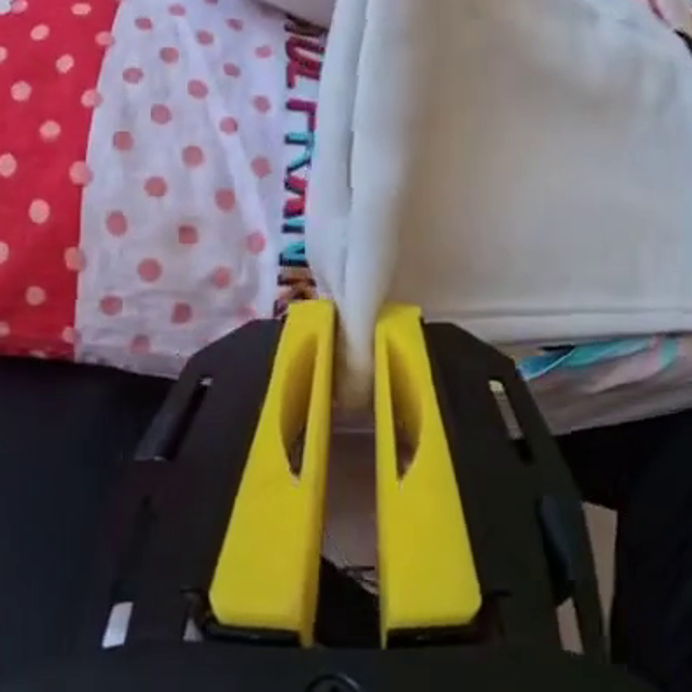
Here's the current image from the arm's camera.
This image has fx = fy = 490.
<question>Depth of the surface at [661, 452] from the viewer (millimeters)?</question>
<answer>517mm</answer>
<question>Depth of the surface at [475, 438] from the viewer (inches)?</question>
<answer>3.4in</answer>
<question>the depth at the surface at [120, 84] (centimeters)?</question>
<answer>18.2cm</answer>
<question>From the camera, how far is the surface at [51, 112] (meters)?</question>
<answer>0.169m</answer>
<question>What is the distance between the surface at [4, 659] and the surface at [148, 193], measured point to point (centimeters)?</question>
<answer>19.6cm</answer>
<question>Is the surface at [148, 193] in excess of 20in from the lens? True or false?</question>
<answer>false</answer>
